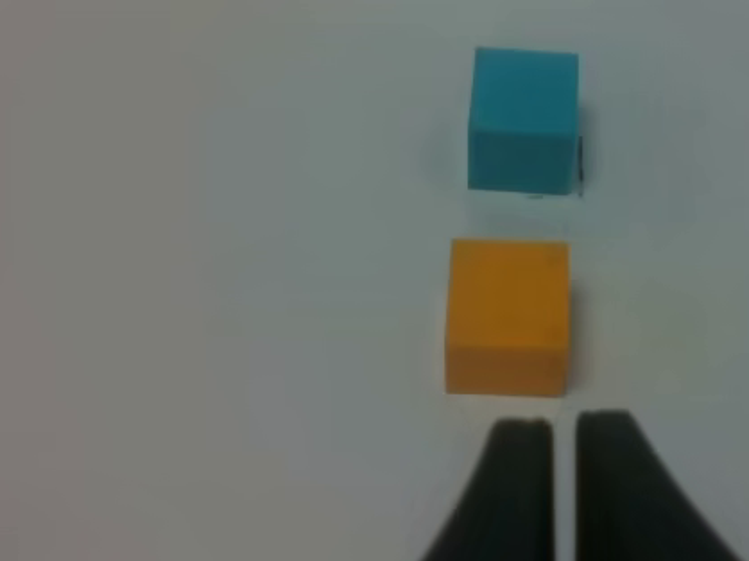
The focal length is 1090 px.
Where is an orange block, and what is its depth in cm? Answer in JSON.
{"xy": [507, 300], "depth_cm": 36.0}
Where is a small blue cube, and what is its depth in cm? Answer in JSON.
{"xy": [524, 95], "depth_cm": 41.2}
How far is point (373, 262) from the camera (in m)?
0.410
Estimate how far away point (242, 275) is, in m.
0.404
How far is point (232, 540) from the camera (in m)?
0.348
